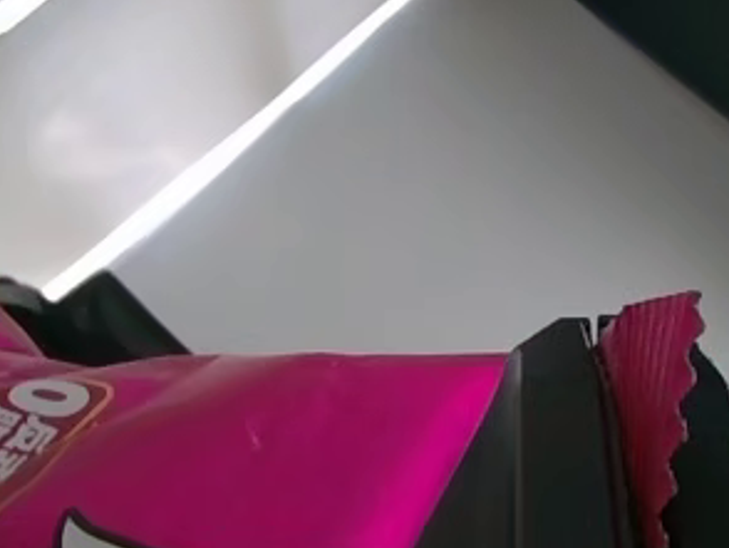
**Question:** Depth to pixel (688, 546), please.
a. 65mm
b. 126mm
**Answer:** a

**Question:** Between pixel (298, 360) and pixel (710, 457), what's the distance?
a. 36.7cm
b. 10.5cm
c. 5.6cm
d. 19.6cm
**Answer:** c

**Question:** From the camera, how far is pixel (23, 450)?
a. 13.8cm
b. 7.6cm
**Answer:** a

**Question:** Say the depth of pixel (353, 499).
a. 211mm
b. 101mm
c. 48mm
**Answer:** b

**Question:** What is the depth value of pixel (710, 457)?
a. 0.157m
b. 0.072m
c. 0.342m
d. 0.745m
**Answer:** b

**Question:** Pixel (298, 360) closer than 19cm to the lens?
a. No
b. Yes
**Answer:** b

